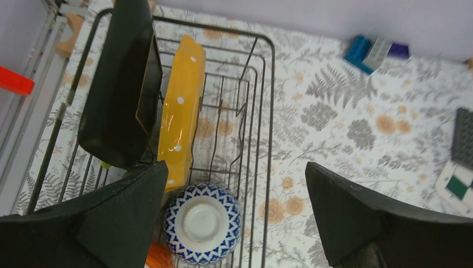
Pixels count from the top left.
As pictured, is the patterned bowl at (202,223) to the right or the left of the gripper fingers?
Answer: left
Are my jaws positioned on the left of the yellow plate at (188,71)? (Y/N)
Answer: N
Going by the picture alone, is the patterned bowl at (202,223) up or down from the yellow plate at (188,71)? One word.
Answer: down
